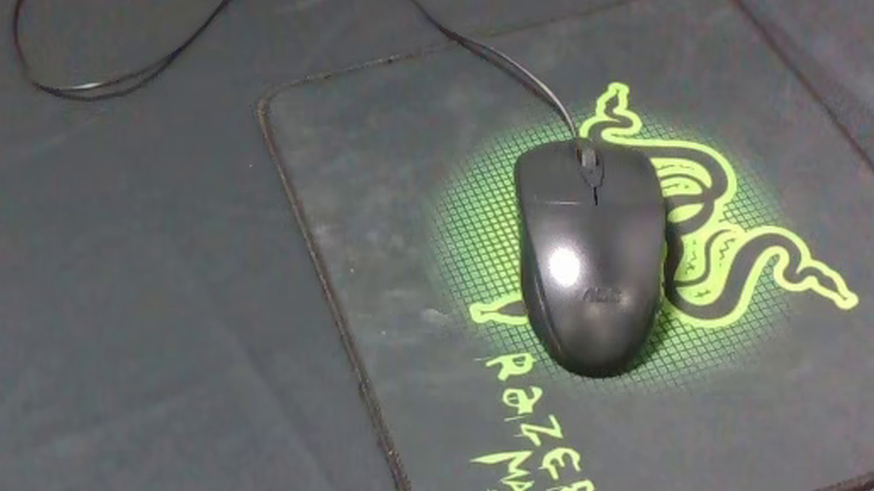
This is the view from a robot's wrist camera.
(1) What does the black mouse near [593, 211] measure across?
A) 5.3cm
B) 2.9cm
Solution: A
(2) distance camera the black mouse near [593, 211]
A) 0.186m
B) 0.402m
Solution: B
